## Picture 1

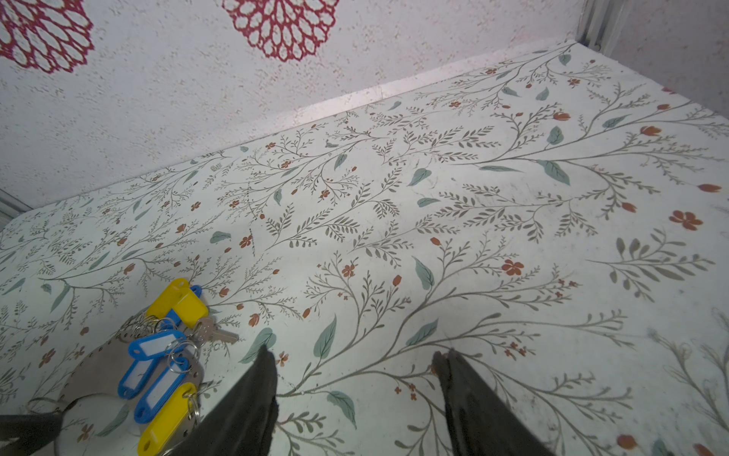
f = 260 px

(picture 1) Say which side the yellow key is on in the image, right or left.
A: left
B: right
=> A
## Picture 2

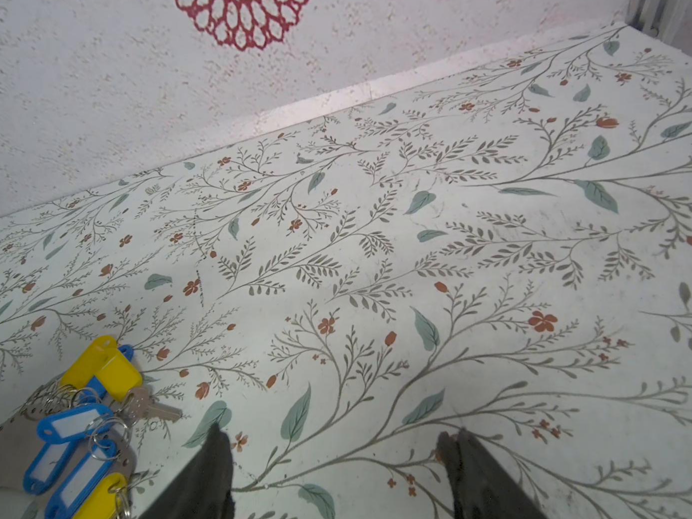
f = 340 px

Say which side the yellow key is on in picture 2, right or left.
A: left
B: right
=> A
